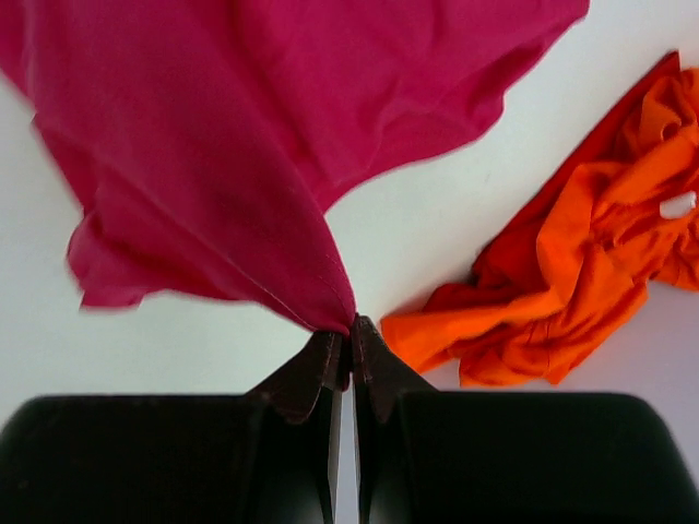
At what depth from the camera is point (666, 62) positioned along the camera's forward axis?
0.351m

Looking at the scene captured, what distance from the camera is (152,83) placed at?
162mm

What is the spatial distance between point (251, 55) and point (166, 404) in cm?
19.8

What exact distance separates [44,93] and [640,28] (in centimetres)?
38.6

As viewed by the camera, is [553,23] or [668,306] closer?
[553,23]

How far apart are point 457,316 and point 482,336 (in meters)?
0.095

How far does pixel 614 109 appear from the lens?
366 mm

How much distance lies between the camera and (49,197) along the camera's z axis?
0.209 meters

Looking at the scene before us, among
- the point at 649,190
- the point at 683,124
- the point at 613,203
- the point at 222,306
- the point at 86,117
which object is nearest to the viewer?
the point at 86,117

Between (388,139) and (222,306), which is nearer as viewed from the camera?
(388,139)

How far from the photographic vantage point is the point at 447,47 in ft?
0.790

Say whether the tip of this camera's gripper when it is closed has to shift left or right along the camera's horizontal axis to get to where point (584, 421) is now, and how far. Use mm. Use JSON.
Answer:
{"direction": "right", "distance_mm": 18}

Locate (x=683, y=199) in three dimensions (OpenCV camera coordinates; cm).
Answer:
(29.0, -5.2, 36.6)

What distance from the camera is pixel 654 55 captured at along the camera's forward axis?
13.64 inches

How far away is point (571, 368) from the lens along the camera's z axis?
0.479 metres

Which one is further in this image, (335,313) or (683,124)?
(683,124)

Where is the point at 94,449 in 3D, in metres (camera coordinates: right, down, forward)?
(-0.018, 0.014, 0.031)

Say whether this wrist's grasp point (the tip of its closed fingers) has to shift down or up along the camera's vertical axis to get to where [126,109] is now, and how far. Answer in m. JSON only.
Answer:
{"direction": "up", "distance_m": 0.079}

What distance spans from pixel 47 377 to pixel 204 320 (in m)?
0.107

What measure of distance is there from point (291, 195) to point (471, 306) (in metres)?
0.312

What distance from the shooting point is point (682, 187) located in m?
0.371

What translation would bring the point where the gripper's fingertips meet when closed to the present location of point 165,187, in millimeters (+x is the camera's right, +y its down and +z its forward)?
(-70, -49, 18)

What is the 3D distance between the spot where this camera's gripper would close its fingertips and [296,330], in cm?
23.4

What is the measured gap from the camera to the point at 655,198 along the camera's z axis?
1.260ft

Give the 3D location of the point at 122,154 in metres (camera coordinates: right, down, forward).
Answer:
(-0.089, -0.042, 0.171)

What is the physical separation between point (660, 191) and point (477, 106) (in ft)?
0.739

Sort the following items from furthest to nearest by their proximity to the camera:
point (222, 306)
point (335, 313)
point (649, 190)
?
point (649, 190) > point (222, 306) > point (335, 313)
